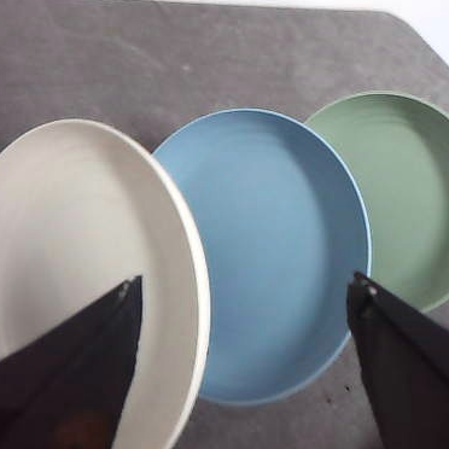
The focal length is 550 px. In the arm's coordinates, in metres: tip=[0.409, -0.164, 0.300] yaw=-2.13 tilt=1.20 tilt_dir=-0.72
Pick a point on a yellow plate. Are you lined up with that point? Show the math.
Yellow plate: pixel (75, 278)
Going straight down, the gripper lands: below the picture
Error right in the picture ≈ -0.033 m
Error up in the picture ≈ 0.126 m
Picture right, in the arm's axes = (cos(yaw), sin(yaw)) = (cos(-2.13), sin(-2.13)) = (-0.531, -0.848)
Picture up, in the arm's axes = (-sin(yaw), cos(yaw)) = (0.848, -0.531)
Move = error right * picture right + error up * picture up = -0.033 * (-0.531, -0.848) + 0.126 * (0.848, -0.531) = (0.124, -0.039) m
Goal = tip + move = (0.409, -0.164) + (0.124, -0.039) = (0.533, -0.203) m
Distance to move = sqrt(0.124^2 + (-0.039)^2) = 0.130 m
Lined up (within 0.02 m)? 0.130 >= 0.02, so no
